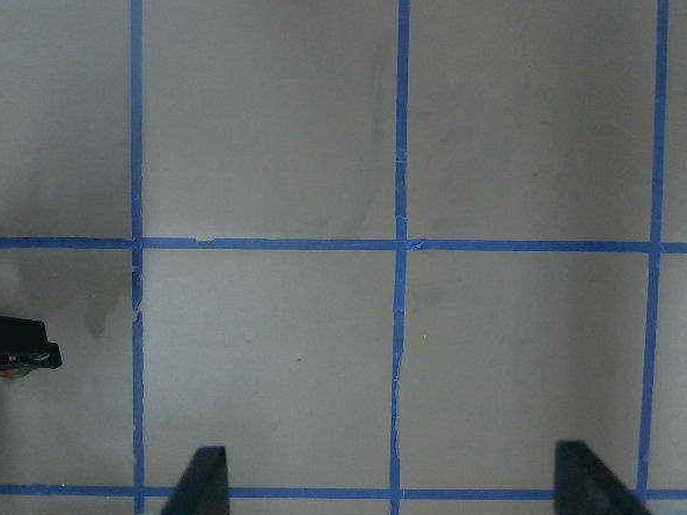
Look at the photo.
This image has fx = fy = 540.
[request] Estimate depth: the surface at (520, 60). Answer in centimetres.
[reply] Around 49.0 cm.
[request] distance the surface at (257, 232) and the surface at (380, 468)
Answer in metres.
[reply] They're about 0.252 m apart.
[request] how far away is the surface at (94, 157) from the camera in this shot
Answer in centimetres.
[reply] 49.5 cm.
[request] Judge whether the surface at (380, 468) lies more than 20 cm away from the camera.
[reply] yep
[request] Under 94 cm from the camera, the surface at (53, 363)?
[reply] yep
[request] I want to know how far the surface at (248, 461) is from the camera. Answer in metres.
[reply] Looks like 0.509 m.
